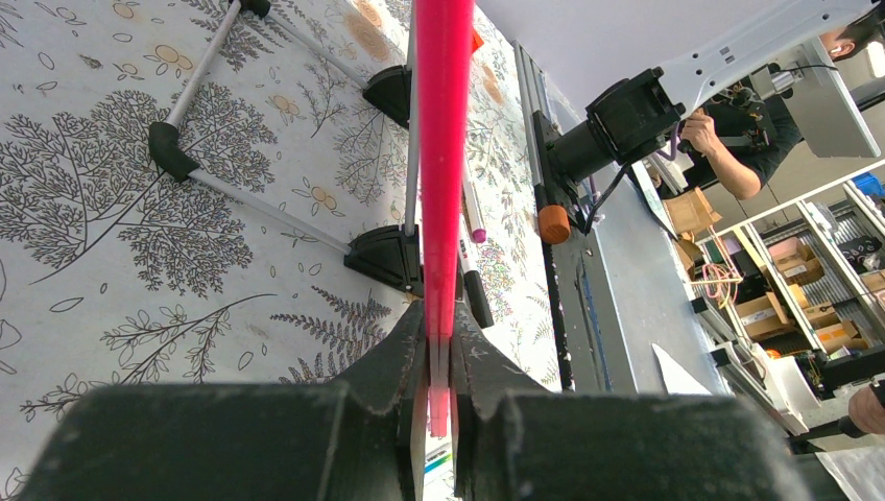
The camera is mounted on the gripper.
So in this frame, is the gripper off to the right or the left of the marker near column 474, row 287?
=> Left.
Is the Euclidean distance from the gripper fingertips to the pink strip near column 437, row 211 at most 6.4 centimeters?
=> Nope.
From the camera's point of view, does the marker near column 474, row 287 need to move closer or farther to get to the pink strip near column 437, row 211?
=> Closer.
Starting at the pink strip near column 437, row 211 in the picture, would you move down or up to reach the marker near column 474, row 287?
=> Down.
